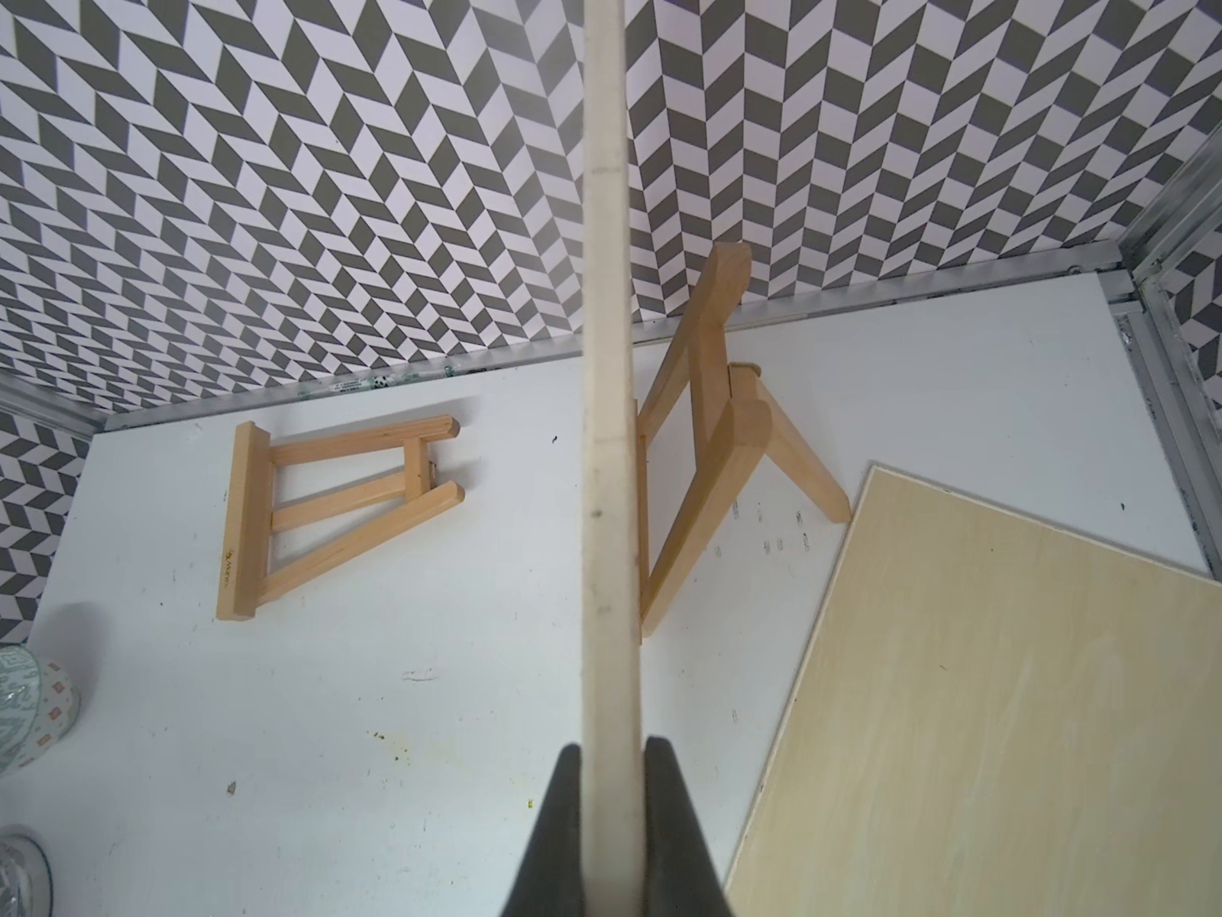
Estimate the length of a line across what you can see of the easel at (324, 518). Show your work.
True size ≈ 21.6 cm
Opposite edges: (226, 521), (436, 515)
Size in pixels = √((436 − 226)² + (521 − 515)²) = 210 px
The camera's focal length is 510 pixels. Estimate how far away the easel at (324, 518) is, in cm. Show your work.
Distance from the camera = focal length × true size ÷ size in pixels = 510 × 21.6 ÷ 210 = 52.5 cm
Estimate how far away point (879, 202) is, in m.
0.40
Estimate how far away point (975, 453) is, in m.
0.41
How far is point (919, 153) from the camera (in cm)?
35.9
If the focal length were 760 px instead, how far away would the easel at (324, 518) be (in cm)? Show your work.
Distance from the camera = focal length × true size ÷ size in pixels = 760 × 21.6 ÷ 210 = 78.2 cm
